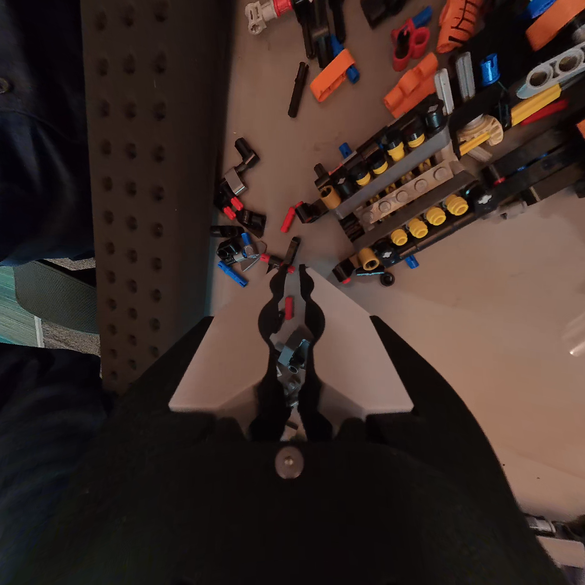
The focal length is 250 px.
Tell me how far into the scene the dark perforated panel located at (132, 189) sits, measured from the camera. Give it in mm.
158
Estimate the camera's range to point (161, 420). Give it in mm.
60
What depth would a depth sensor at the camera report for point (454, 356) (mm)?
141
